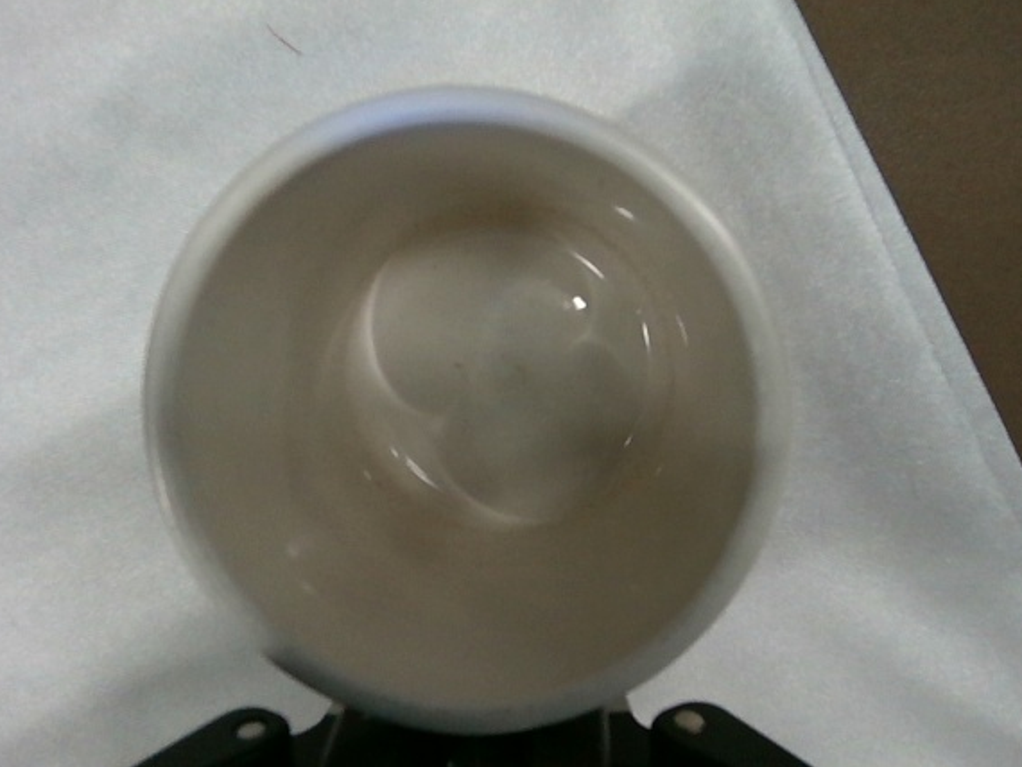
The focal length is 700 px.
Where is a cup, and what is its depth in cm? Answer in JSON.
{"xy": [467, 389], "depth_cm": 17.5}
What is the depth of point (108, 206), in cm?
18.1
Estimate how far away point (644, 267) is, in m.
0.165
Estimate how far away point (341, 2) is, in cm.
17.0
